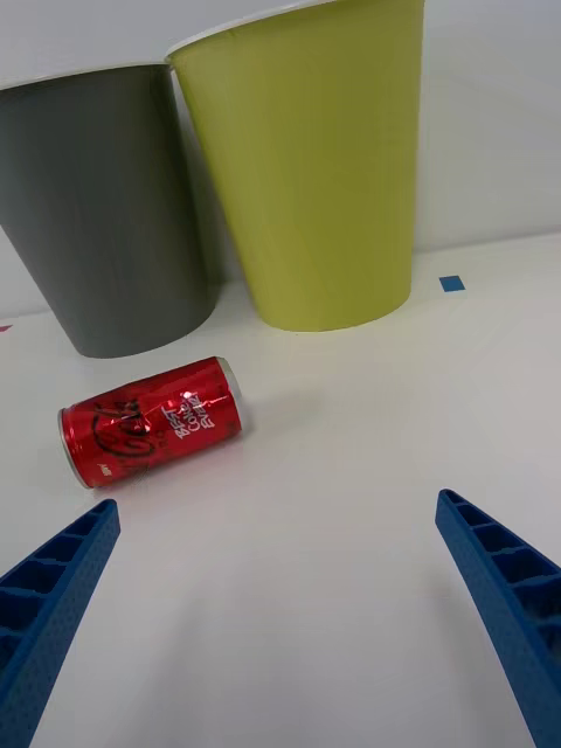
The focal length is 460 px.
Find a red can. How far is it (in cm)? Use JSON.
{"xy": [145, 424], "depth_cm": 26.1}
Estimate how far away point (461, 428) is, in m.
0.269
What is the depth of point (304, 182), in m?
0.339
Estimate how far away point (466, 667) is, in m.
0.162
